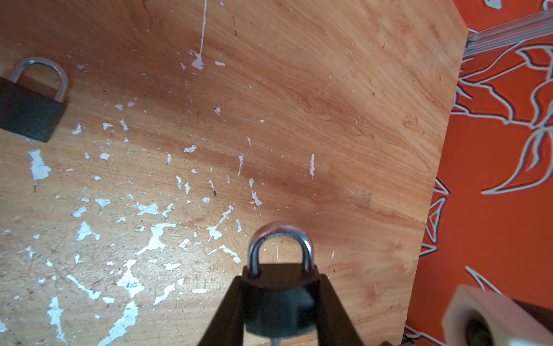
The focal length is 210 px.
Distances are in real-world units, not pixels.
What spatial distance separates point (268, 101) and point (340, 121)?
122 millimetres

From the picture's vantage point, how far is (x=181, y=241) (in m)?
0.207

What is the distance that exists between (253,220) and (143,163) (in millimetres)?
125

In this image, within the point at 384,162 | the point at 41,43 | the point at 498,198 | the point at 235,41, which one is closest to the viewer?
the point at 41,43

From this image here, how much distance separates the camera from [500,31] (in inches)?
19.10

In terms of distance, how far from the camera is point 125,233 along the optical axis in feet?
0.600

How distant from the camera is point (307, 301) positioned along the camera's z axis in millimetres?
82

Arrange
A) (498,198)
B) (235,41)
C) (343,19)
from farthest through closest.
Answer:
1. (498,198)
2. (343,19)
3. (235,41)

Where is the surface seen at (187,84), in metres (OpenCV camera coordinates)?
(-0.083, -0.078, 0.193)

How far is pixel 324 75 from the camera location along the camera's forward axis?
10.84 inches

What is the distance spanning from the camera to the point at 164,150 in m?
0.190

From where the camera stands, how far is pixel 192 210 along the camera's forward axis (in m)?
0.209

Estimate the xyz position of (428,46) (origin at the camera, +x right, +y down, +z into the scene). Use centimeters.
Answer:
(30.1, -23.5, 40.2)

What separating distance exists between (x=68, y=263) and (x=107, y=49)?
0.160 metres

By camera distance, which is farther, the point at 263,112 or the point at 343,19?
the point at 343,19

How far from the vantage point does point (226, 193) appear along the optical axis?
0.736 ft

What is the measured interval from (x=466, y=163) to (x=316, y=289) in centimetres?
62.3

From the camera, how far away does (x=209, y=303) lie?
0.754 feet

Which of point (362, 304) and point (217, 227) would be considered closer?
point (217, 227)

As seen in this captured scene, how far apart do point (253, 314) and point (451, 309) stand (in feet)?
0.338

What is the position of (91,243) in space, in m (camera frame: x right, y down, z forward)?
(-0.150, 0.053, 0.172)

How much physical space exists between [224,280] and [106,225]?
4.90 inches

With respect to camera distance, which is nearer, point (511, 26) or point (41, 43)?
point (41, 43)
